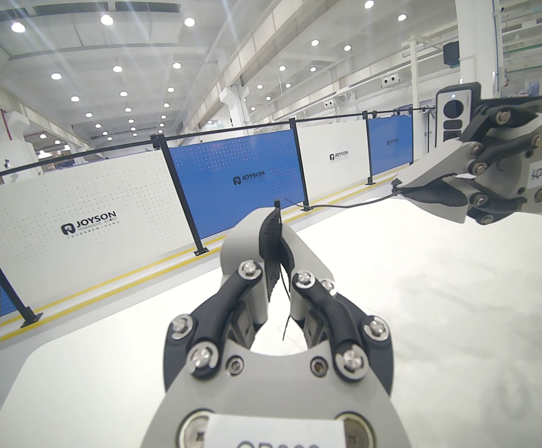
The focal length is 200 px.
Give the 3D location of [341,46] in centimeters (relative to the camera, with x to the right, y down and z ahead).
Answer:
(153.8, -416.9, 455.1)

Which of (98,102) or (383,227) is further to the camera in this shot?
(98,102)

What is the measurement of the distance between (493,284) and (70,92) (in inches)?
249.59

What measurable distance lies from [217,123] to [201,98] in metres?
0.703

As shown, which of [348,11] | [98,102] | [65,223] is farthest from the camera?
[98,102]

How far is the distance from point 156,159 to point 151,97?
14.794 feet

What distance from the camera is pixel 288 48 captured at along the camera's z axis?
177.27 inches

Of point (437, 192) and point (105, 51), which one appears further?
point (105, 51)

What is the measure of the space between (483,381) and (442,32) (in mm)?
6218

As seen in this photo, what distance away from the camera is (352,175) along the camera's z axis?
313.4cm

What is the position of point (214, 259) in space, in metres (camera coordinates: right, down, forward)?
(-0.601, 0.340, 1.958)

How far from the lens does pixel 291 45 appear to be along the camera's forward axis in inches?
175.44

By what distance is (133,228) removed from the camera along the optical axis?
1745 millimetres

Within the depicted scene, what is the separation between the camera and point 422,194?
0.496 ft

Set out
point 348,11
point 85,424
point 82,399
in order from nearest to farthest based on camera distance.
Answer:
point 85,424
point 82,399
point 348,11

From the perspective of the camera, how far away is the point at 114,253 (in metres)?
1.728

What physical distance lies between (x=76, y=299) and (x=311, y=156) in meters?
2.851

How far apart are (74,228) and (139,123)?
16.189ft

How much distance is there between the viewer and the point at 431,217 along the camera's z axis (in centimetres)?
50.3

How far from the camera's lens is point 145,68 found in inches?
158.93

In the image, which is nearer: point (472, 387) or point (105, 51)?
point (472, 387)

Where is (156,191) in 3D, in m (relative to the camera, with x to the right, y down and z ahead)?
(-1.058, -0.291, 1.757)

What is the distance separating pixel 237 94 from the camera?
4906 millimetres
